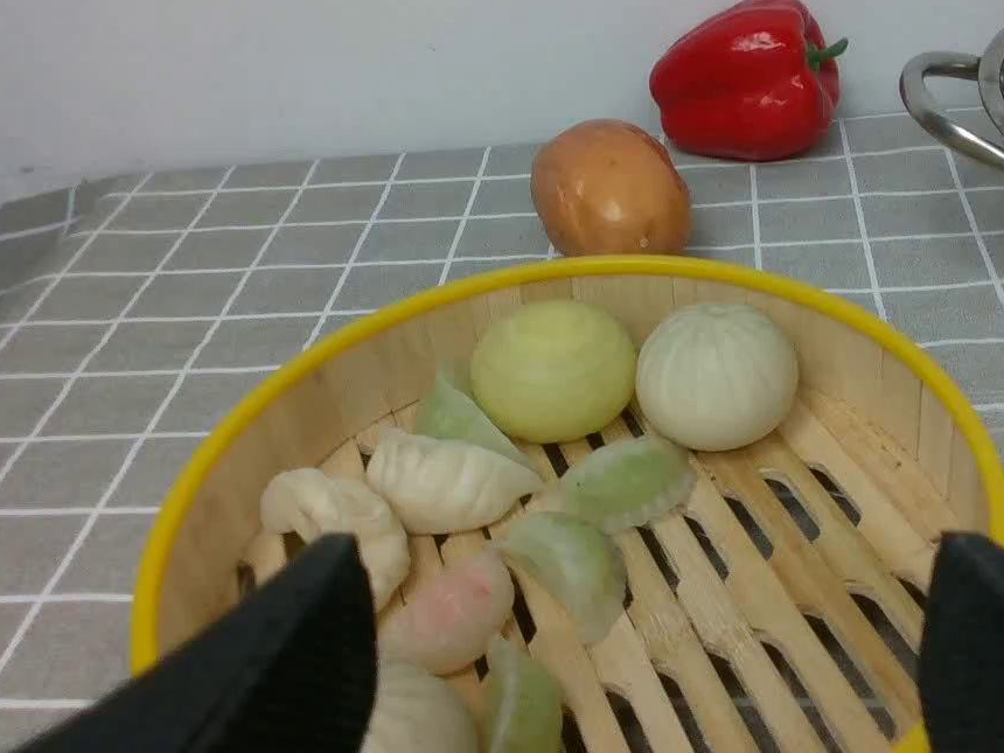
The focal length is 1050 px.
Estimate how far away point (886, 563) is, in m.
0.29
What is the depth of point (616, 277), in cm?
37.8
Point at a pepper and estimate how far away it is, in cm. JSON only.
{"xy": [744, 79], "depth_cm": 48.8}
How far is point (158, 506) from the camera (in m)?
0.37
